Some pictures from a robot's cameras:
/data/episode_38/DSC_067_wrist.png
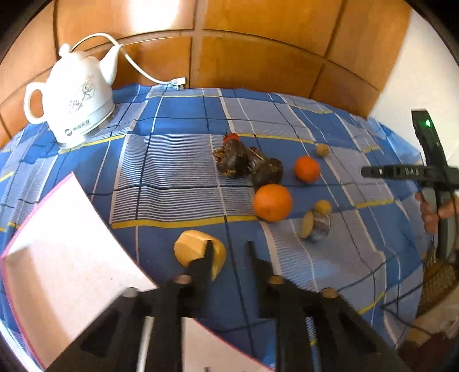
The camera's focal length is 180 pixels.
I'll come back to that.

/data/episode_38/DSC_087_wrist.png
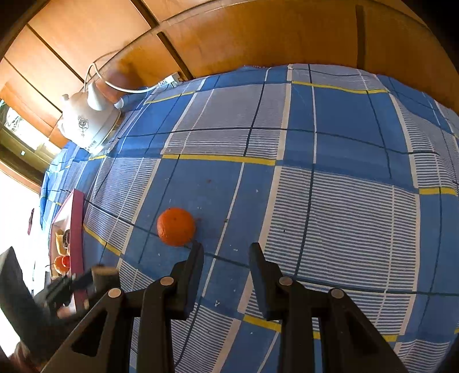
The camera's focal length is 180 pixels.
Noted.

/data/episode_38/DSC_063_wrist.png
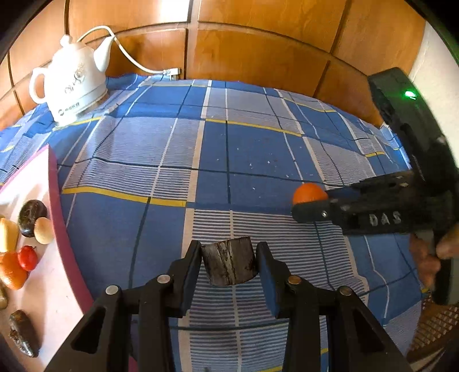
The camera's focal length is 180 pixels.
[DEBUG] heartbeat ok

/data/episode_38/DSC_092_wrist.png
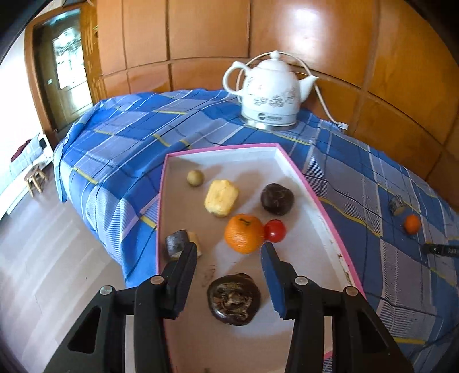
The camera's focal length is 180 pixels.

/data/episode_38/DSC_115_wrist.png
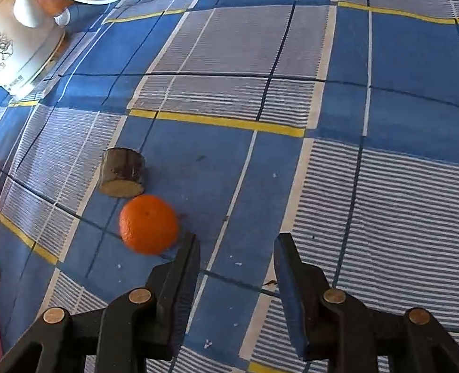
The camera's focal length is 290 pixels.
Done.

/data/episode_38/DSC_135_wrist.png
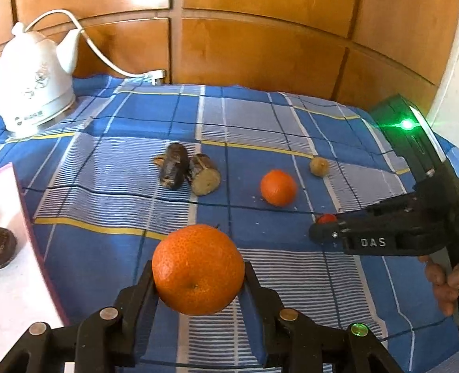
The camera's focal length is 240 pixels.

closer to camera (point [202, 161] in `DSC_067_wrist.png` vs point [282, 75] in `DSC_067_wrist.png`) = point [202, 161] in `DSC_067_wrist.png`
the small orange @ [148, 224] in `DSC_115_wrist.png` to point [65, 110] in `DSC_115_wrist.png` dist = 221 mm
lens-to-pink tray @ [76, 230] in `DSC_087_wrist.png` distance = 251 mm
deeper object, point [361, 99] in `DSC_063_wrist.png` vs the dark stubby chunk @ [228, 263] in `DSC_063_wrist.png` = point [361, 99] in `DSC_063_wrist.png`
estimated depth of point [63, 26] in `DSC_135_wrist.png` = 345 mm
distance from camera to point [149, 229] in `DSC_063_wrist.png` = 139 mm
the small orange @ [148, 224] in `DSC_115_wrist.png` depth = 171 mm
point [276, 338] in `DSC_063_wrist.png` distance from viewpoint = 102 mm
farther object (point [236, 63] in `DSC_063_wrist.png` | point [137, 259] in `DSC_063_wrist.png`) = point [236, 63] in `DSC_063_wrist.png`
